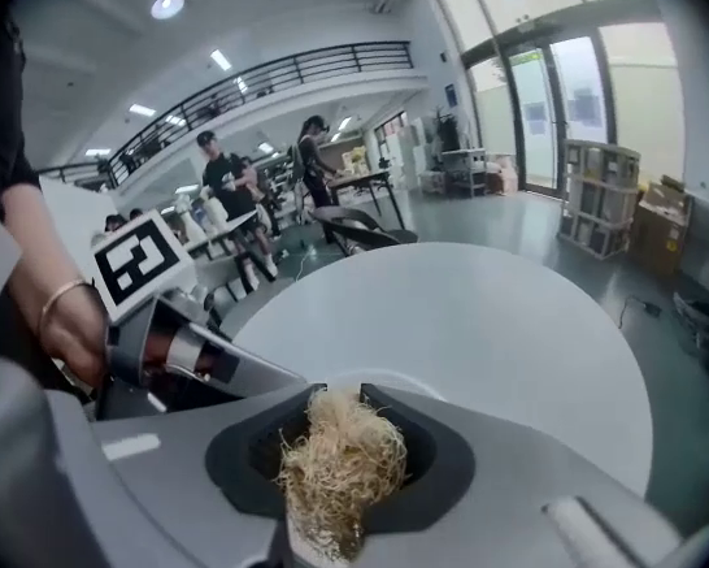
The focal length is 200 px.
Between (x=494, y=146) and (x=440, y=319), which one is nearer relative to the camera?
(x=440, y=319)

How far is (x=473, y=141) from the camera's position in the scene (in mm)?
3165

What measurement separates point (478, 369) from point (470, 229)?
7.734 feet

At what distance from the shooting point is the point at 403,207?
11.443ft

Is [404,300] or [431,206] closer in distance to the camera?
[404,300]

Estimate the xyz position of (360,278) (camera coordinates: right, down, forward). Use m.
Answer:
(0.010, -0.009, 0.329)

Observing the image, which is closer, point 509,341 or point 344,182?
point 509,341

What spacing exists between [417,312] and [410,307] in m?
0.013

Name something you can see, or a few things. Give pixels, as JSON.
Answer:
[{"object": "scrubber", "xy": [342, 465]}]

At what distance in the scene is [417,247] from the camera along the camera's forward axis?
357 millimetres

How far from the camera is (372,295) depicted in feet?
0.953

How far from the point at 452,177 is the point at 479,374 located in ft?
13.867

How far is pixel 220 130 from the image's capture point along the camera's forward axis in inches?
115.93

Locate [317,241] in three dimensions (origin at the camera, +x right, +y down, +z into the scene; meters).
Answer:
(-0.563, -0.660, 2.940)

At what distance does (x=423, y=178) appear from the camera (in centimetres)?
386.9

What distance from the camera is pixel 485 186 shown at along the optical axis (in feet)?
9.425

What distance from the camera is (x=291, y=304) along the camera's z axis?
0.316 metres

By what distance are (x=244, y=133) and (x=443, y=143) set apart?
425.4 centimetres
